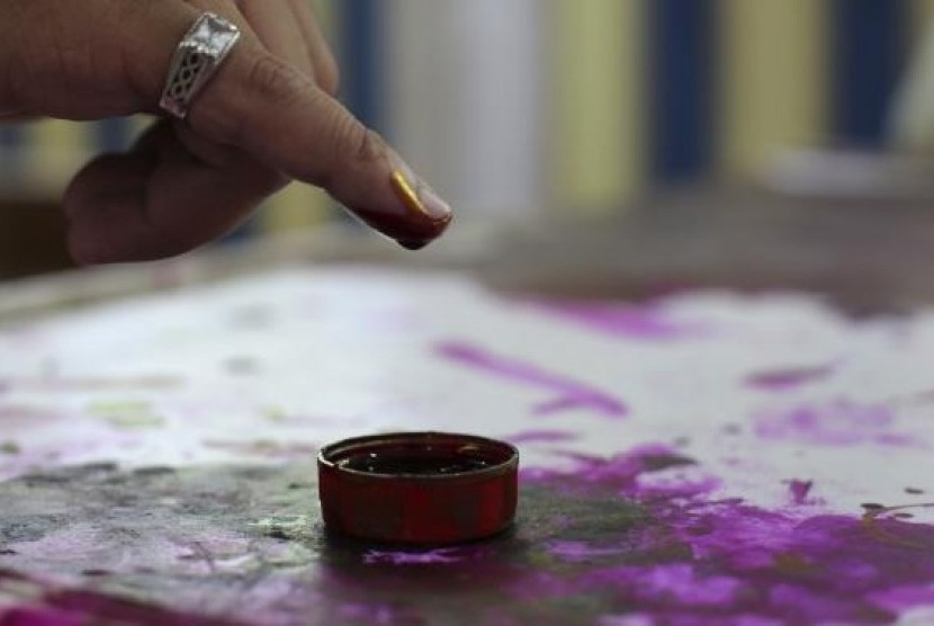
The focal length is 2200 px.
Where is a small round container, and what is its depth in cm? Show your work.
Location: (419, 486)
Endpoints: (320, 489), (515, 486)
Size in pixels = √((515 - 320)² + (489 - 486)²) = 195 px
Physical size ≈ 3.5 cm
Distance = focal length · physical size / size in pixels = 2200 · 3.5 / 195 = 39.5 cm
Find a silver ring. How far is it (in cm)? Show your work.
Location: (197, 61)
Endpoints: (167, 110), (223, 18)
Size in pixels = √((223 - 167)² + (110 - 18)²) = 108 px
Physical size ≈ 2.0 cm
Distance = focal length · physical size / size in pixels = 2200 · 2.0 / 108 = 40.7 cm
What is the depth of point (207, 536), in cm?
40.3
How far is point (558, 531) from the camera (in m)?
0.408
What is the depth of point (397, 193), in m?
0.408
